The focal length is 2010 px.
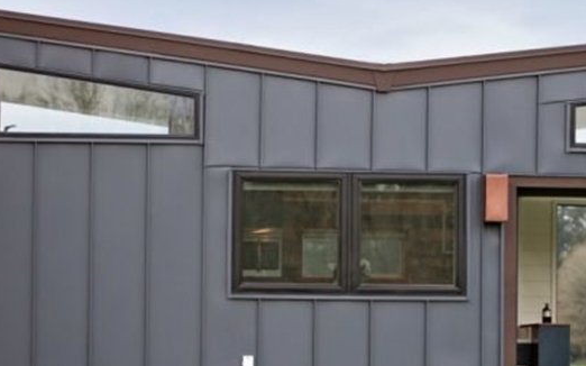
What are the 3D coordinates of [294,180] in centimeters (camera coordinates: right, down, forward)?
(1, -2, 1388)

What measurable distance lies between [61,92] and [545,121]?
3.36m

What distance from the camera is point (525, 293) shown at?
15.8 m

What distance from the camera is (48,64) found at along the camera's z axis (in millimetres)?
13851

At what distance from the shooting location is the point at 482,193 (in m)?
13.9

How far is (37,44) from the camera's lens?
13847mm

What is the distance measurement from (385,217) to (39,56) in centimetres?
261

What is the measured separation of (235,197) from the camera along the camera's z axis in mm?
13835

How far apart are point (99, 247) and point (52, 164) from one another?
0.65 m

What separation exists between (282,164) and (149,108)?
99 cm

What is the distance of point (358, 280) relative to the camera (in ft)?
45.3

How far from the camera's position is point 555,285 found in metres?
15.9

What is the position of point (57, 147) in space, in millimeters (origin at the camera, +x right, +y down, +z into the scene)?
(-1608, -242, 13849)

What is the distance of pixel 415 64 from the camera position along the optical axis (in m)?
13.9

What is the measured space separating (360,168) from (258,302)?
1.16m

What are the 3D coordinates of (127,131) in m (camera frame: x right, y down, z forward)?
(-1.14, -0.35, 13.91)

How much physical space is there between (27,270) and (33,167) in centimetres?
70

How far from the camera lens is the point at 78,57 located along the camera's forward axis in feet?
45.4
